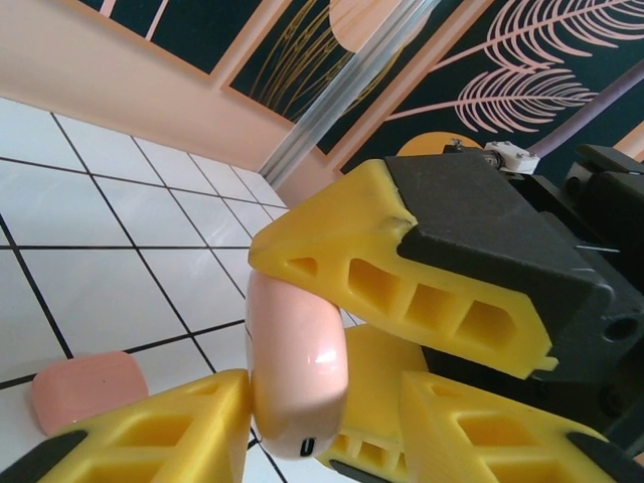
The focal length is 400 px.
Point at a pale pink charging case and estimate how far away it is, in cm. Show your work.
Position in the image: (296, 344)
Edges: (291, 285), (305, 456)
Span in the image = √((305 − 291)² + (456 − 285)²) = 172 px
Physical span ≈ 3.5 cm
Distance = focal length × physical span ÷ span in the image = 400 × 3.5 ÷ 172 = 8.1 cm
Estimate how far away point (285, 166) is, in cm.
82.8
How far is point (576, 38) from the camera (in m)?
0.62
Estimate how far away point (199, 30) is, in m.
0.50
